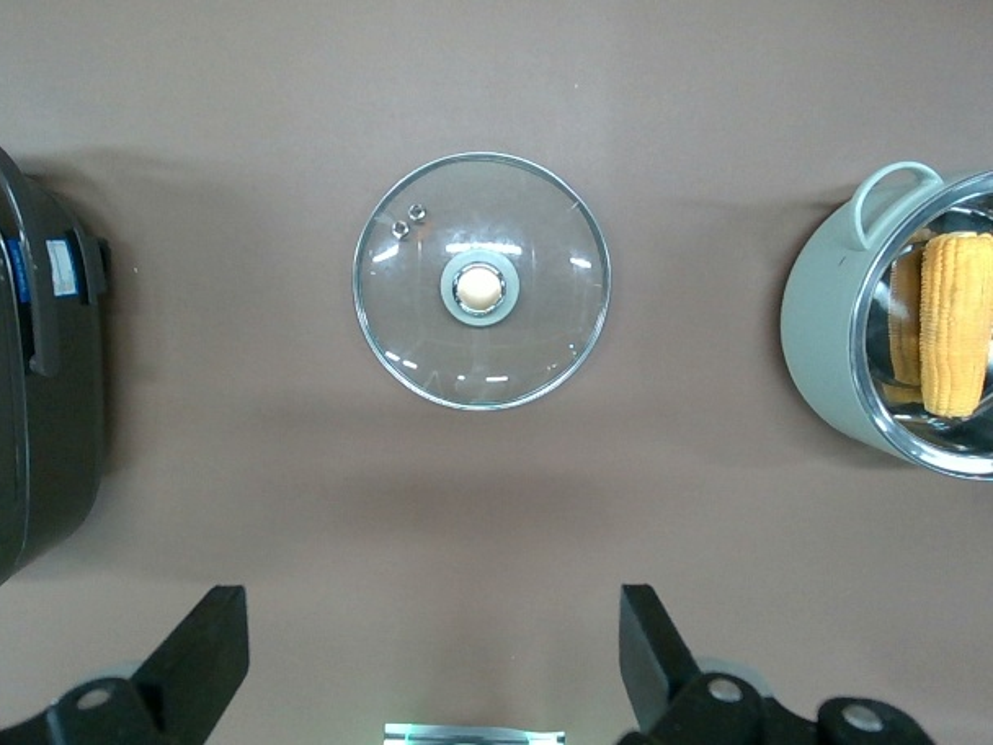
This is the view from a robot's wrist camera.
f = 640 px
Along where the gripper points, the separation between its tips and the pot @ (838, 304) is 0.333 metres.
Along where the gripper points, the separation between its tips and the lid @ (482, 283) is 0.382 metres.
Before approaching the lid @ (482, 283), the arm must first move 0.016 metres right and 0.094 metres up.
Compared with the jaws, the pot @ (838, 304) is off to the right.
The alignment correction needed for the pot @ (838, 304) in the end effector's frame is 0.292 metres right and 0.076 metres up.
